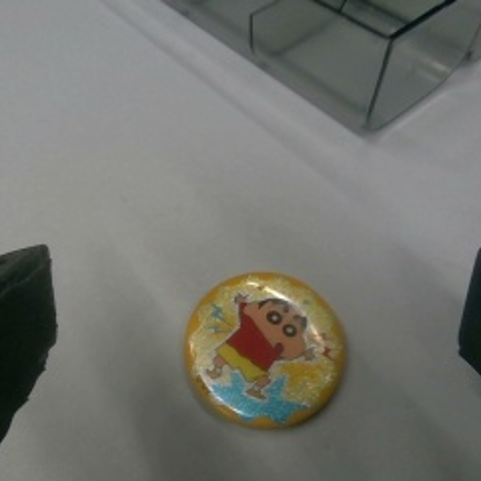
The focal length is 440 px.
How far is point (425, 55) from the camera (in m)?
0.146
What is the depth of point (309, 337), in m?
0.120
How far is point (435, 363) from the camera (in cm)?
12.0
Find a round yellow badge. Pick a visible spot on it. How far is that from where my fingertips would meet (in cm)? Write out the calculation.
Where the fingertips would meet: pixel (246, 265), depth ≈ 11.2 cm
Round yellow badge: pixel (263, 331), depth ≈ 12.2 cm
Ahead = object depth − fingertip depth = 12.2 − 11.2 = 1.0 cm
Right of the fingertips ≈ 0.6 cm
Down from the fingertips ≈ 1.9 cm
Distance = √(ahead² + right² + down²) = √(1.0² + 0.6² + 1.9²) = 2.2 cm
